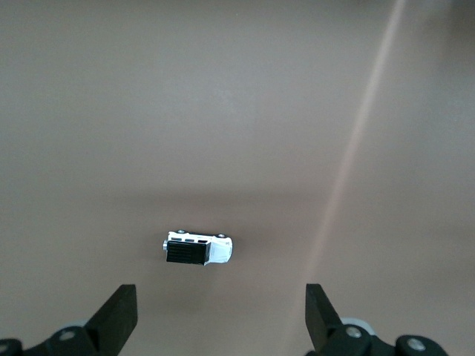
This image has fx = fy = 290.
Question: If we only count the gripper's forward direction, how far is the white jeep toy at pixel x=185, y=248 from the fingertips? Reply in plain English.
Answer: Close to 0.368 m.

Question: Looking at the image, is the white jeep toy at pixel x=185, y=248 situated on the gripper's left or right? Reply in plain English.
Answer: Left, that's it.

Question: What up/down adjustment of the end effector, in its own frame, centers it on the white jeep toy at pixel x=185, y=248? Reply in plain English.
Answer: Move the gripper 0.096 m down.

